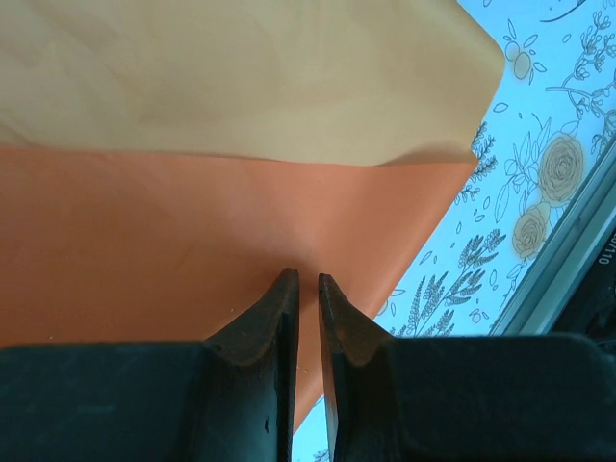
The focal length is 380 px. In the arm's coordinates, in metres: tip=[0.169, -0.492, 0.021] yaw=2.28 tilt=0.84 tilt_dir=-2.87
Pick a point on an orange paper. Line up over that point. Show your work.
Orange paper: pixel (125, 245)
Where the gripper would land: (301, 276)
Gap right in the picture: about -0.064 m
Gap up in the picture: about 0.017 m
Picture right, in the arm's axes = (cos(yaw), sin(yaw)) = (cos(2.28), sin(2.28)) = (-0.651, 0.759)
Picture up, in the arm's axes = (-sin(yaw), cos(yaw)) = (-0.759, -0.651)
Move = gap right * picture right + gap up * picture up = -0.064 * (-0.651, 0.759) + 0.017 * (-0.759, -0.651) = (0.029, -0.060) m
Goal = tip + move = (0.169, -0.492) + (0.029, -0.060) = (0.198, -0.552) m
Length of the move = sqrt(0.029^2 + (-0.060)^2) = 0.067 m
Already lined up (within 0.02 m)? 0.067 >= 0.02, so no
